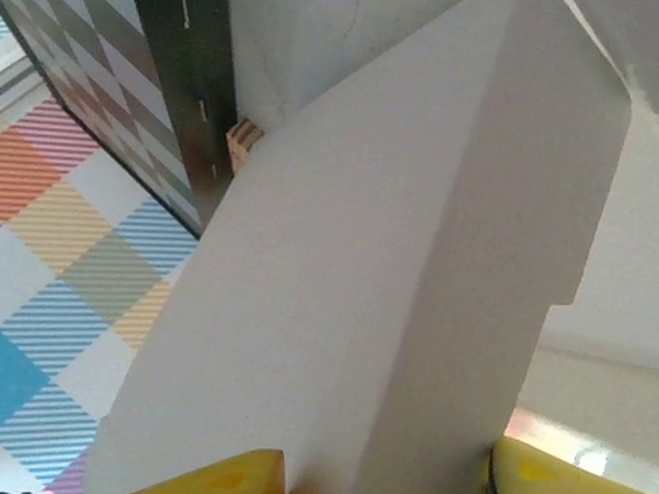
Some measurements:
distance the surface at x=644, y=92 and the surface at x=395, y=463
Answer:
Approx. 2.9 inches
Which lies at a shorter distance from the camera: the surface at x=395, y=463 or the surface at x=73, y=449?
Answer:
The surface at x=395, y=463
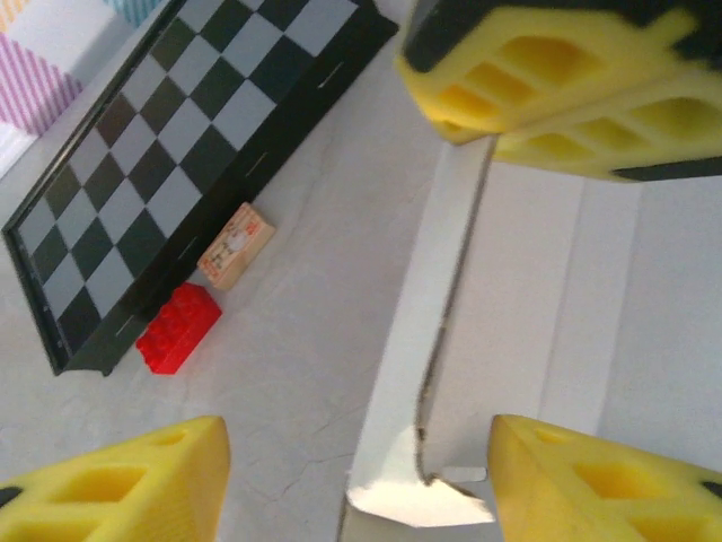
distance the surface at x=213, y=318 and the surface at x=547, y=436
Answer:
Approx. 11.0 inches
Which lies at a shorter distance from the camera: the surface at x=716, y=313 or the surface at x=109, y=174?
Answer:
The surface at x=716, y=313
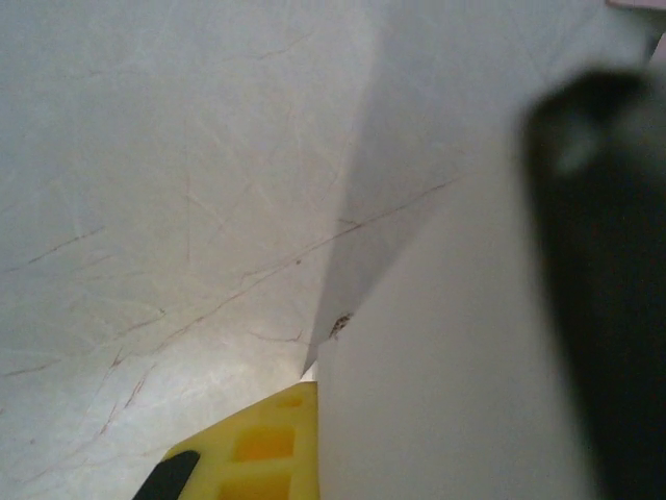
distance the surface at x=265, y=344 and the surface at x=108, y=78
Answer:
Approx. 3.1 inches
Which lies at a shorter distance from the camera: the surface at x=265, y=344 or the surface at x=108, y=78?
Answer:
The surface at x=108, y=78
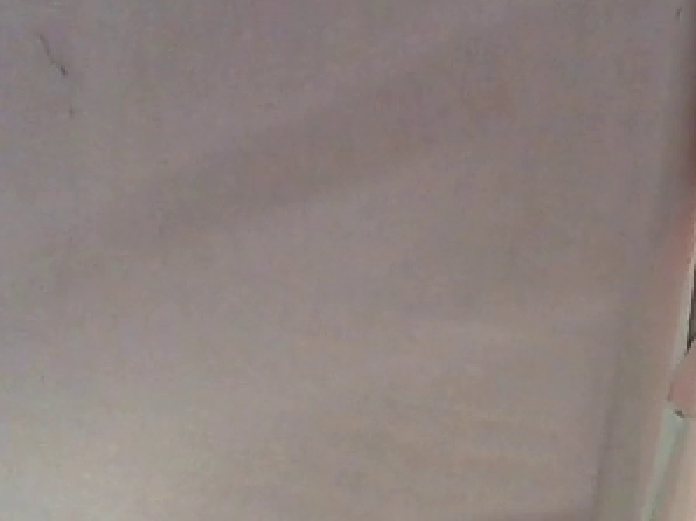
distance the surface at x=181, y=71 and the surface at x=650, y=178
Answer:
Approx. 1.9 inches
